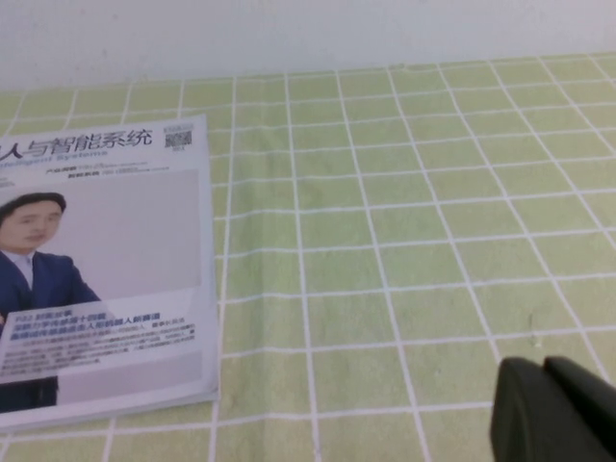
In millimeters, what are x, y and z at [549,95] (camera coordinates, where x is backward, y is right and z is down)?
(-506, 208, -127)

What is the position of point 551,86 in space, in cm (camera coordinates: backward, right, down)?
(-51.9, 21.6, -13.9)

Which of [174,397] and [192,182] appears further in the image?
[192,182]

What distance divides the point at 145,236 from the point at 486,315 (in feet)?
0.70

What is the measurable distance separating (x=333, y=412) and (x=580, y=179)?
0.26 meters

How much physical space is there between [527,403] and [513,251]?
0.921 ft

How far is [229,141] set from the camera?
1.534 feet

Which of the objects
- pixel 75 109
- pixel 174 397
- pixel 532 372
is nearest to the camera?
pixel 532 372

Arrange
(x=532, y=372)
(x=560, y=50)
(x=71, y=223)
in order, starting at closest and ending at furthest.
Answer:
1. (x=532, y=372)
2. (x=71, y=223)
3. (x=560, y=50)

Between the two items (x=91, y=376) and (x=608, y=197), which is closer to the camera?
(x=91, y=376)

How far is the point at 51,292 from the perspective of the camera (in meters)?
0.34

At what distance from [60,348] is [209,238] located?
112mm

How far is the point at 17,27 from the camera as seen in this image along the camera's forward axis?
0.51m

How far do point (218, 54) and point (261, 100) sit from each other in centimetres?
6.8

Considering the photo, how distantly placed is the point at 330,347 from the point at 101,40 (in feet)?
1.23

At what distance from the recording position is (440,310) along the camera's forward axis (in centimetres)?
32.7

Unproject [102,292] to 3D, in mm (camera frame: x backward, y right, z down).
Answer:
(-341, -119, 28)

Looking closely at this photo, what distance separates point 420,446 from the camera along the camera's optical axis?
0.874 ft

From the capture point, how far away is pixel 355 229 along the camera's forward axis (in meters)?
0.38

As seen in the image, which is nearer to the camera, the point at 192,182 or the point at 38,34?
the point at 192,182

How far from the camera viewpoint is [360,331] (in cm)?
31.7

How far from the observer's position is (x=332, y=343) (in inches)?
12.26

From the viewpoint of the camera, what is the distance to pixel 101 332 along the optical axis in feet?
1.04
